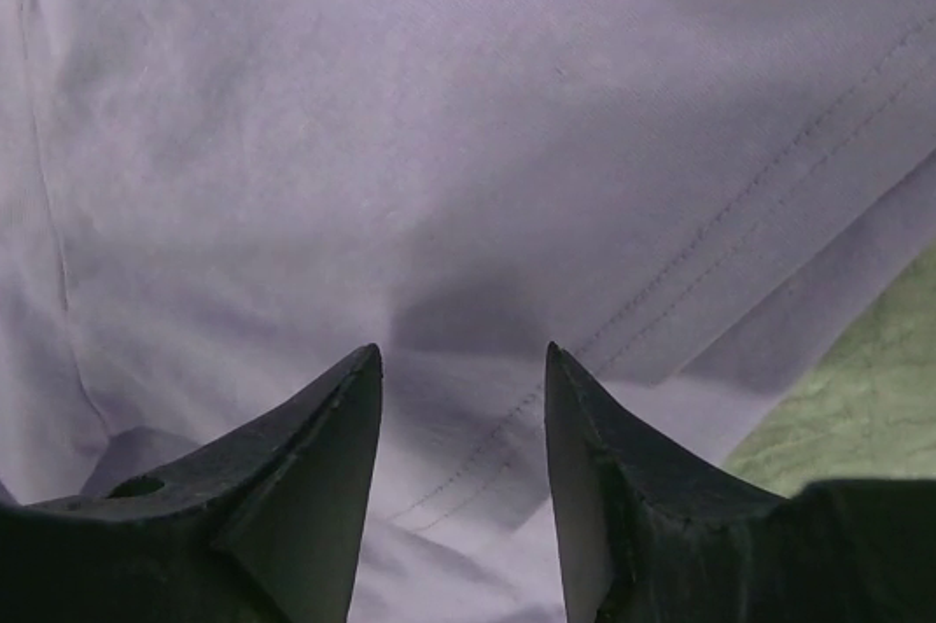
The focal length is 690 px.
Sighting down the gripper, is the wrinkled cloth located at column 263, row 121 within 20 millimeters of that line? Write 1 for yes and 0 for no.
0
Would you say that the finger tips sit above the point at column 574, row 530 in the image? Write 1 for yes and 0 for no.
1
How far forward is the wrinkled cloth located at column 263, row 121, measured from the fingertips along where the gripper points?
Roughly 37 millimeters
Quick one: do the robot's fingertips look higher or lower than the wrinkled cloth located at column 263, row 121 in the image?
Lower
